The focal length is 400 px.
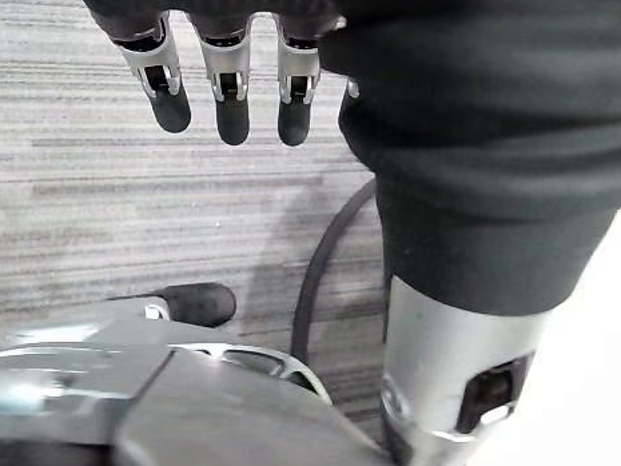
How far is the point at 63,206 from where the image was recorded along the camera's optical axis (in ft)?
1.720

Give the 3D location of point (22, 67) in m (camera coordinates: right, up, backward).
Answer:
(-0.405, 0.233, -0.538)

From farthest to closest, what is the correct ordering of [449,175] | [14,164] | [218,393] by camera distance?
[14,164] → [218,393] → [449,175]

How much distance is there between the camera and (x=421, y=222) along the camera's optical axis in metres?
0.066

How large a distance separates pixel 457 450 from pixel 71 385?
9.4 centimetres

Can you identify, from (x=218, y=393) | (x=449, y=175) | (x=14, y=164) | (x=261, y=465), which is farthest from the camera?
(x=14, y=164)

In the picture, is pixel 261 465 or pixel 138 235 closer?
pixel 261 465

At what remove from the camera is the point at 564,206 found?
0.057 meters

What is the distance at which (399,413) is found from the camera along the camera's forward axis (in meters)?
0.087

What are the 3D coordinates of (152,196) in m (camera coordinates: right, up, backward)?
(-0.226, 0.052, -0.560)

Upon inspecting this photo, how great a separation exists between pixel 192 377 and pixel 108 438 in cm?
2.9

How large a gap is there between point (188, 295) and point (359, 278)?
0.257 meters

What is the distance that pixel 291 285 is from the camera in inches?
23.48

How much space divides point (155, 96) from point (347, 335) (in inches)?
19.60

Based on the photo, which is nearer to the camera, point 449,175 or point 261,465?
point 449,175

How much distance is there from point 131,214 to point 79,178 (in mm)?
86

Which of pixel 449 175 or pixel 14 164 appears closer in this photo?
pixel 449 175

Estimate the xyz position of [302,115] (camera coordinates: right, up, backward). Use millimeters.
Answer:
(-4, 58, -200)

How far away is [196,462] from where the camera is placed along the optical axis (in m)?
0.075

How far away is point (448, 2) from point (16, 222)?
61.1 cm

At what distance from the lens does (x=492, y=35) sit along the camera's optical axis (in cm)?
4.8

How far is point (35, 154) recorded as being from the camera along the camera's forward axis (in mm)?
524

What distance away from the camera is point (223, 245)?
57.8 cm
